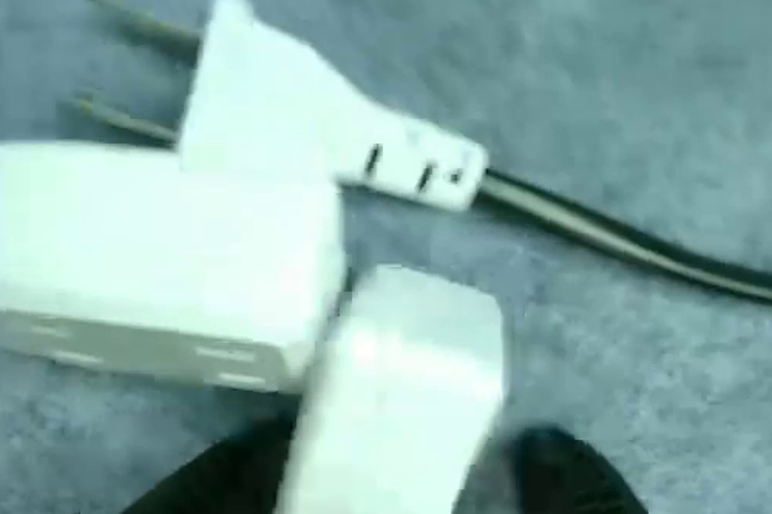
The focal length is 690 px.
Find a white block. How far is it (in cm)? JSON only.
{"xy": [389, 395], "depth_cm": 9.9}
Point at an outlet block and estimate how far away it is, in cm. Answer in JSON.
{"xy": [111, 261], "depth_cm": 9.3}
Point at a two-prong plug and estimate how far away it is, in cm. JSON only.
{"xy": [295, 108], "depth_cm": 9.7}
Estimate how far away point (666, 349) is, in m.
0.121
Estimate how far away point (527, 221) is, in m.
0.112
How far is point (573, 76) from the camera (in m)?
0.106
